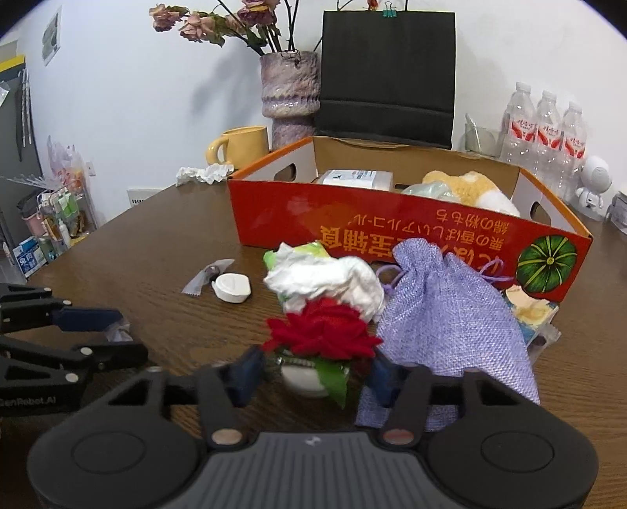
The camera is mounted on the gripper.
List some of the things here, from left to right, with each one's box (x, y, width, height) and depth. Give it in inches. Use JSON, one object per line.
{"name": "clear plastic wrapper", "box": [104, 318, 29, 25], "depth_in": 7.1}
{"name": "white crumpled tissue", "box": [176, 164, 58, 23], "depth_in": 18.9}
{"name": "clear plastic wrapper", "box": [181, 259, 54, 37], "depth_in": 9.6}
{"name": "yellow mug", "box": [205, 126, 64, 44], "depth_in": 20.1}
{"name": "red cardboard box", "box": [228, 137, 364, 165], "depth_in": 9.5}
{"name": "stone flower vase", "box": [260, 51, 60, 99], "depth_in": 19.0}
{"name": "white crumpled tissue", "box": [264, 244, 121, 78], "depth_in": 5.4}
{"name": "black paper bag", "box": [316, 11, 140, 138], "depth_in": 16.5}
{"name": "purple drawstring pouch", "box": [356, 238, 183, 192], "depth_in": 6.1}
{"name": "clear plastic wrapper", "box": [402, 181, 59, 22], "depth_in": 9.9}
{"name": "clear plastic bottle", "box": [496, 92, 20, 65], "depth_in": 17.3}
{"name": "clear plastic bottle", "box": [500, 82, 36, 89], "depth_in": 17.0}

